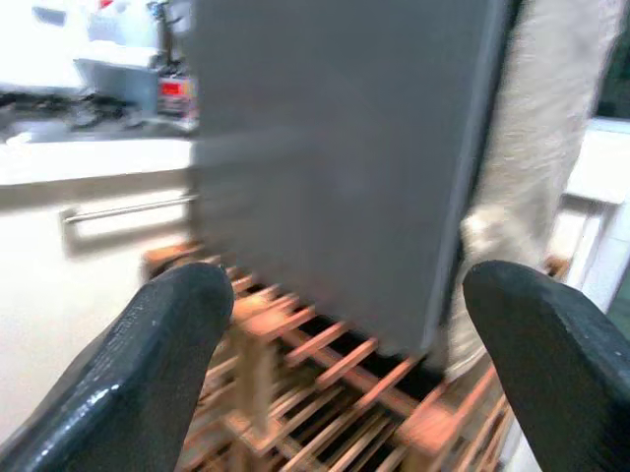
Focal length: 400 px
### Can you tell if pixel <455, 182> is closer to the camera than pixel <272, 349>? Write 1 for yes and 0 for no.
1

### Can you tell if pixel <42, 313> is closer to the camera than pixel <178, 112>? Write 1 for yes and 0 for no.
1

### distance from camera to pixel <560, 70> (millimetres)?
372

### the camera and pixel <440, 260> less than 200 millimeters apart? Write 1 for yes and 0 for no.
0

### how far away is pixel <459, 189> from the camera in this shot
[millimetres]
348

### How long would a straight line from pixel <272, 349> to pixel <455, 182> be (millimetres)?
294

